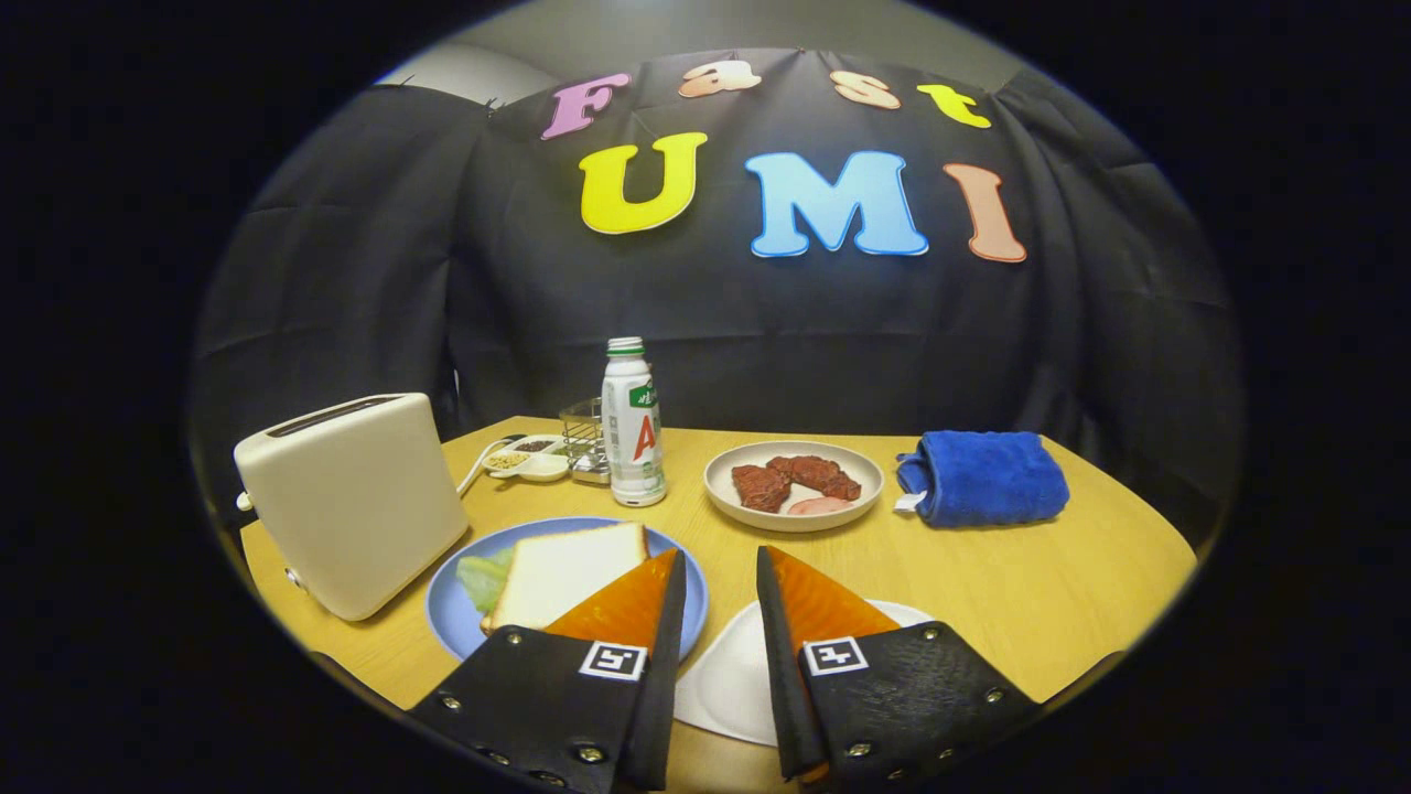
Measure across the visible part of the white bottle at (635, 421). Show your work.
Actual size ≈ 5.9 cm
Edge pixels: (603, 424), (658, 419)
Size in the image = √((658 - 603)² + (424 - 419)²) = 55 px
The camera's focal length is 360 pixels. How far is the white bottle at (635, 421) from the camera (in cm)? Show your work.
Distance from the camera = focal length × actual size / size in the image = 360 × 5.9 / 55 = 38.6 cm
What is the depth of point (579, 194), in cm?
65.1
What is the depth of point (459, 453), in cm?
47.8
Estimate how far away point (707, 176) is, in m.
0.601
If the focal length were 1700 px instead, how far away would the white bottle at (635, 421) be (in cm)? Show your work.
Distance from the camera = focal length × actual size / size in the image = 1700 × 5.9 / 55 = 182.4 cm
